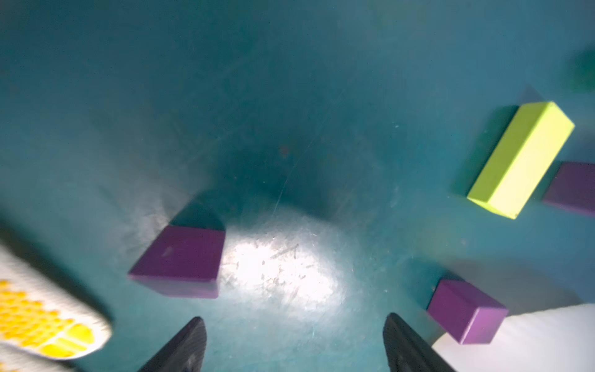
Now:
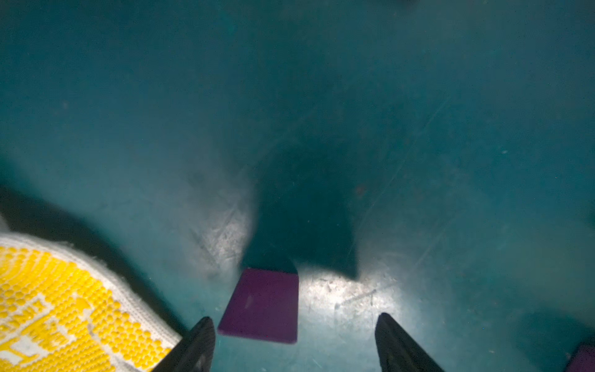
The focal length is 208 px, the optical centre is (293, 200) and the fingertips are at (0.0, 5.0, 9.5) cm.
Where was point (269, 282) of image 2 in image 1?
[192, 237]
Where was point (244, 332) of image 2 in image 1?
[159, 274]
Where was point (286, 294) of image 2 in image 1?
[210, 247]
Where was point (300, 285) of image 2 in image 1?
[226, 241]
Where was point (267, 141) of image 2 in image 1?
[191, 89]
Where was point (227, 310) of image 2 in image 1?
[143, 259]
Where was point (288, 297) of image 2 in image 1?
[212, 248]
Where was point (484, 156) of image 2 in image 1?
[383, 128]
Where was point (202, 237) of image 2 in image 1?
[114, 193]
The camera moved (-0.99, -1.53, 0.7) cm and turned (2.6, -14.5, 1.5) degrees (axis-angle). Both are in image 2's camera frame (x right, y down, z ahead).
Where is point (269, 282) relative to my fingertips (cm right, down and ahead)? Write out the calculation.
Same point in image 1: (192, 237)
Lens distortion: small, but non-square pixels can throw off triangulation
Depth ≈ 10.4 cm
Right of the camera ≈ -1.2 cm
Down from the camera ≈ 3.8 cm
Offset = (right, down, depth) − fingertips = (-1.2, 3.8, 10.4) − (0.0, 5.0, 9.5) = (-1.2, -1.2, 0.9) cm
Between the fingers? maybe
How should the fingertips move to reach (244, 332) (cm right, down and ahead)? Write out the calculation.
Same point in image 1: (159, 274)
Lens distortion: small, but non-square pixels can throw off triangulation
Depth ≈ 8.0 cm
Right of the camera ≈ -1.9 cm
Down from the camera ≈ 4.7 cm
Offset = (right, down, depth) − fingertips = (-1.9, 4.7, 8.0) − (0.0, 5.0, 9.5) = (-1.9, -0.3, -1.5) cm
Between the fingers? maybe
